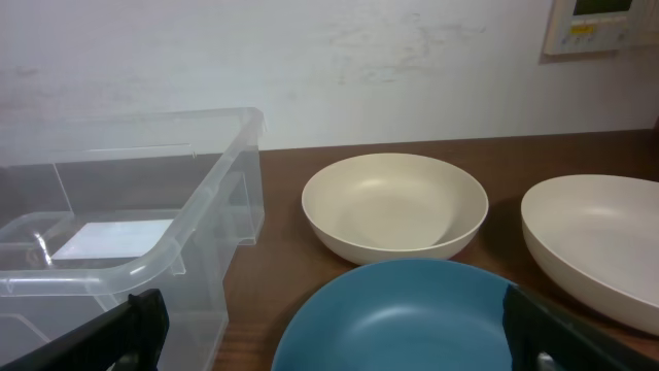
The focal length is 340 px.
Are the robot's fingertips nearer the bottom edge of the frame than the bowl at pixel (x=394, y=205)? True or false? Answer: True
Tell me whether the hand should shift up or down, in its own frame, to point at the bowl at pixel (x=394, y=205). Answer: Down
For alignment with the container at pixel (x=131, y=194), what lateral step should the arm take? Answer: Left: 10.5 in
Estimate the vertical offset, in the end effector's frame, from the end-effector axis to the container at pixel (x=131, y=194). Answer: Down: 5.0 in
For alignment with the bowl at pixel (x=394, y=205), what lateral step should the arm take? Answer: Right: 3.4 in
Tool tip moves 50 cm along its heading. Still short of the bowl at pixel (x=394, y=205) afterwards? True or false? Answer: False
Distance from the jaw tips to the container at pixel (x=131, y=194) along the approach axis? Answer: 12.9 in
